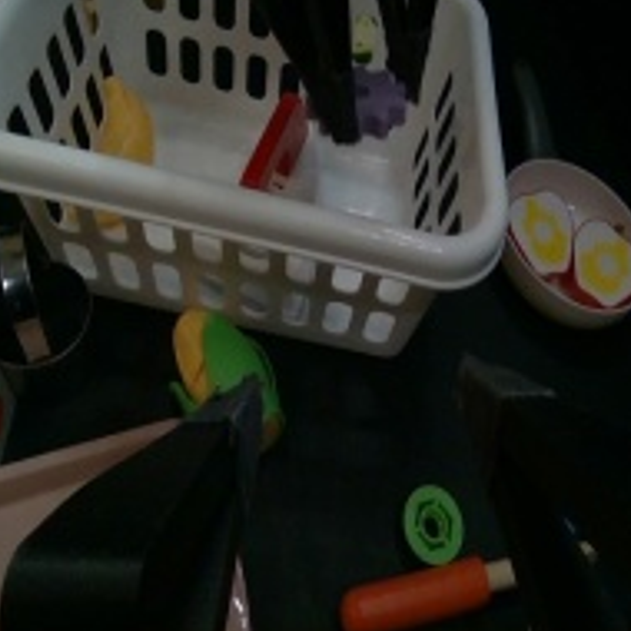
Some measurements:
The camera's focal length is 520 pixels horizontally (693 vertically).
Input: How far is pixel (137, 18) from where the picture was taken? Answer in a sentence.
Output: The camera is 42.0 cm from pixel (137, 18).
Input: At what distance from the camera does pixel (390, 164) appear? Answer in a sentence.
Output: It's about 45.7 cm away.
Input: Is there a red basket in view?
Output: No.
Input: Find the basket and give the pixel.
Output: (210, 220)
